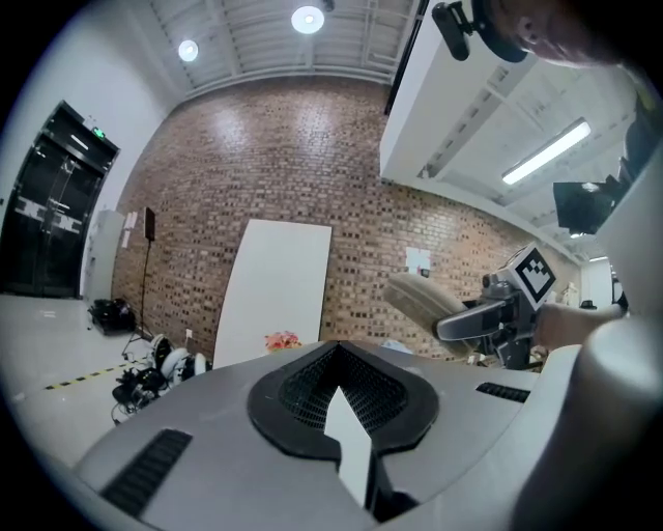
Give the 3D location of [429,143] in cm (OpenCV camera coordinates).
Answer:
(86.9, -110.5, 109.0)

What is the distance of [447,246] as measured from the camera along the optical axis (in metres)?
1.62

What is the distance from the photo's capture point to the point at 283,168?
1653 mm

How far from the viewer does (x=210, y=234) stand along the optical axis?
1507 mm

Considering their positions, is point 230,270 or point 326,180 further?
point 326,180

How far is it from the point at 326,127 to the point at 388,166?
1.14m

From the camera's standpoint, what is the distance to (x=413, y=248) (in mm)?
1592

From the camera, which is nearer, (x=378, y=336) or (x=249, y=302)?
(x=249, y=302)

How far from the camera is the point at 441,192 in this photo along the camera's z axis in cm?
171.5

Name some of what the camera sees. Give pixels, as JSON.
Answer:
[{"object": "case", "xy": [425, 300]}]

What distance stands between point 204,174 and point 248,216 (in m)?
1.08

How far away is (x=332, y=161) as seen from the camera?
5.554 feet

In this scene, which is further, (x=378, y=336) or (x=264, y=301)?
(x=378, y=336)

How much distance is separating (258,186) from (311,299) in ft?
4.68

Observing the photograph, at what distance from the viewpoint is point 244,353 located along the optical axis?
1.08 metres

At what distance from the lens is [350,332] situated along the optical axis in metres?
1.44

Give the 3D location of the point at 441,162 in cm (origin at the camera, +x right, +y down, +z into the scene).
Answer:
(135.8, -129.1, 154.2)

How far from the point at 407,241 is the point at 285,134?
2.13m
